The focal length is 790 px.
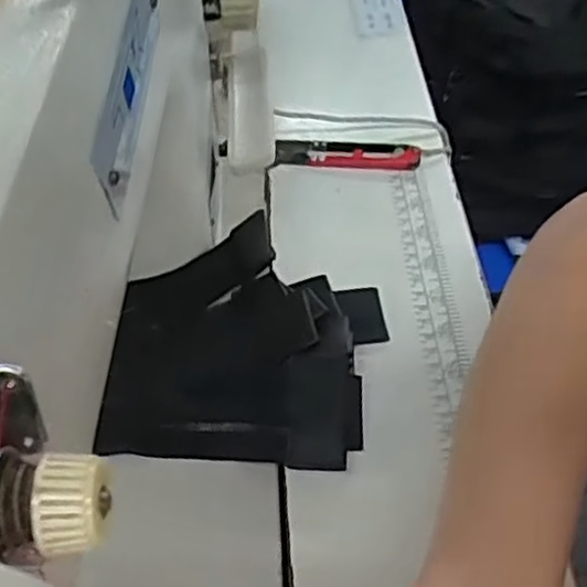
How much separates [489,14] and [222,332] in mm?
477

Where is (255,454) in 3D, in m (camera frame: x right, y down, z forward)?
(-0.017, 0.071, 0.344)

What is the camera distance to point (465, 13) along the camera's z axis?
73.5 centimetres

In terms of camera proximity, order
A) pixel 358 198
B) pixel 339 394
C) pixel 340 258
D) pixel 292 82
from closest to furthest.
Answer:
1. pixel 339 394
2. pixel 340 258
3. pixel 358 198
4. pixel 292 82

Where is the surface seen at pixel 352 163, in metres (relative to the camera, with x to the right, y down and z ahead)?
(0.037, -0.081, 0.506)

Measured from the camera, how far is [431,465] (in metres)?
0.350

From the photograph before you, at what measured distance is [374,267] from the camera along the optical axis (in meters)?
0.433

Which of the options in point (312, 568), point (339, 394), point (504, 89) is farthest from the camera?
point (504, 89)

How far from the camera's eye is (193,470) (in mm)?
352

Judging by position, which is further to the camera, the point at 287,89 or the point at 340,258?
the point at 287,89

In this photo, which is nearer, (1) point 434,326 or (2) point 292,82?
(1) point 434,326

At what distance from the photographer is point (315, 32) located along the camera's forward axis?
659 millimetres

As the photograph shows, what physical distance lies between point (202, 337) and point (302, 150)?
0.170 meters

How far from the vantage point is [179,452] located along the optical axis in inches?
13.91

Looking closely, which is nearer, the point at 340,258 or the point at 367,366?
the point at 367,366

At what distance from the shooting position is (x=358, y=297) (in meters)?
0.419

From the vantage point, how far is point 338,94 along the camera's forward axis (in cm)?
67.6

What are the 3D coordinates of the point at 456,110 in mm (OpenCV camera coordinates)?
(149, -167, 750)

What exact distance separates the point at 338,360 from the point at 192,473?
84 mm

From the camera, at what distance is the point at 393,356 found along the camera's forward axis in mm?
396

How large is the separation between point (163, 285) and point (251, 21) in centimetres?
13.6

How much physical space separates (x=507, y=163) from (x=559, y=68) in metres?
0.109
